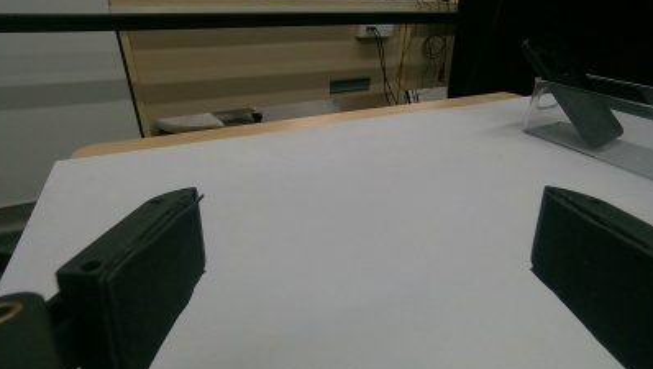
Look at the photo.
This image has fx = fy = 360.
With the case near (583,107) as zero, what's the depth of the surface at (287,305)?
-7.6 inches.
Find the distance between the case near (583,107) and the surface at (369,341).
15.5 inches.
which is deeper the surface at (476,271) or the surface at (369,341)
The surface at (476,271).
